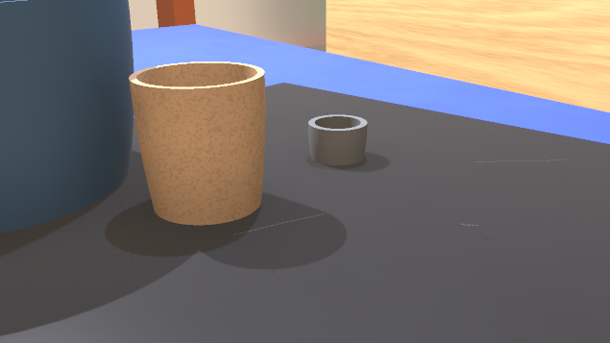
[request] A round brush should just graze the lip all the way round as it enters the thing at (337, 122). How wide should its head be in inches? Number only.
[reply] 1
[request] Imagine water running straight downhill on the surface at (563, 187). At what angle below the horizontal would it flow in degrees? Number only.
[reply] 0
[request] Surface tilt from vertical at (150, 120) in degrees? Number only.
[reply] 2
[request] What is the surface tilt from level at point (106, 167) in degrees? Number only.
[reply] 79
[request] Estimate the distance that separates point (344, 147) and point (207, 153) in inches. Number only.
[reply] 4
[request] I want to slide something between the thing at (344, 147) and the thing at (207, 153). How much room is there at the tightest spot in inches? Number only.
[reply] 2
